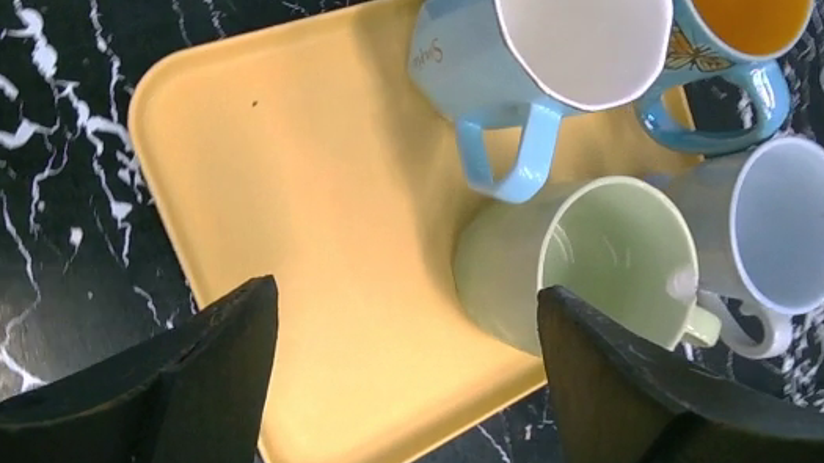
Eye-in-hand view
(1) How far should I advance the hand so its fingertips are level with the yellow tray at pixel 300,165? Measure in cm.
Solution: 13.0 cm.
(2) How far off is the mug at pixel 545,32 from the hand's fingertips? Measure in cm.
Solution: 13.1 cm.
(3) Left or right of the gripper: the yellow tray at pixel 300,165?
Solution: Left.
